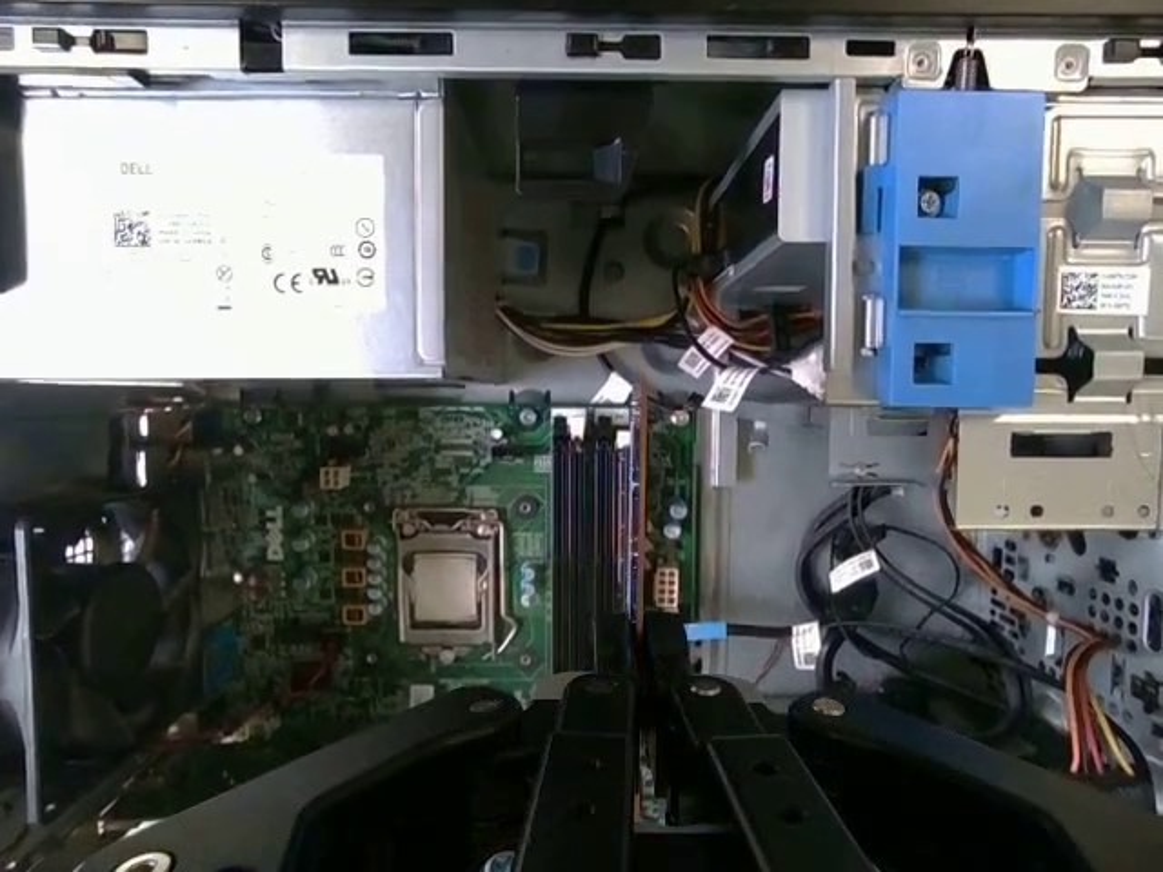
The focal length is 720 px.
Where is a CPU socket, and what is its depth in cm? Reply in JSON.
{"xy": [449, 587], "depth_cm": 34.4}
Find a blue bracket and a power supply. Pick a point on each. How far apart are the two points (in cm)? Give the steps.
Blue bracket: pixel (953, 247), depth ≈ 18.6 cm
Power supply: pixel (220, 237), depth ≈ 19.6 cm
Offset across the image ≈ 19.6 cm
Depth offset = 19.6 - 18.6 = 1.0 cm
Straight-line distance = sqrt(offset across the image^2 + depth offset^2) = sqrt(19.6^2 + 1.0^2) = 19.6 cm
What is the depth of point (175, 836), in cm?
7.6
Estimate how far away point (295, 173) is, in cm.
19.5
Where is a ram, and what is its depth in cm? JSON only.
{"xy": [642, 509], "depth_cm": 33.7}
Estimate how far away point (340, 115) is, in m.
0.194
